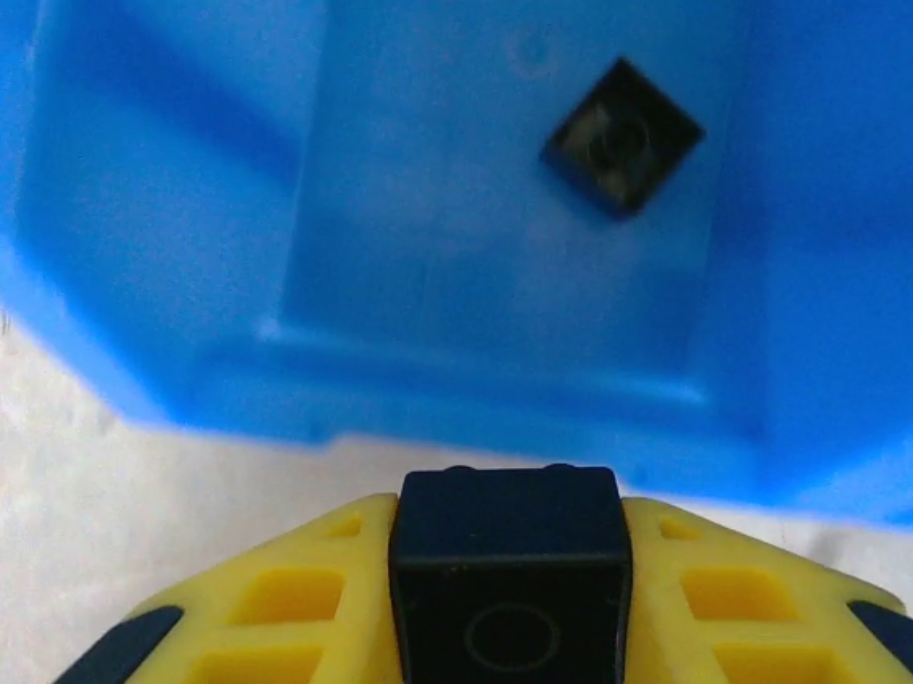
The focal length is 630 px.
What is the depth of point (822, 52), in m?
0.150
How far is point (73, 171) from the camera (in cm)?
8.5
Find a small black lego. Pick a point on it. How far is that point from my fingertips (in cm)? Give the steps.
Where the fingertips would meet: pixel (511, 538), depth ~ 9.3 cm
Small black lego: pixel (509, 588), depth ~ 6.8 cm
Ahead = object depth - fingertip depth = 6.8 - 9.3 = -2.5 cm
Right of the fingertips ~ 0.0 cm
Down from the fingertips ~ -0.4 cm
Straight-line distance = sqrt(ahead**2 + right**2 + down**2) = sqrt((-2.5)**2 + 0.0**2 + (-0.4)**2) = 2.5 cm
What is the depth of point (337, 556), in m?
0.073
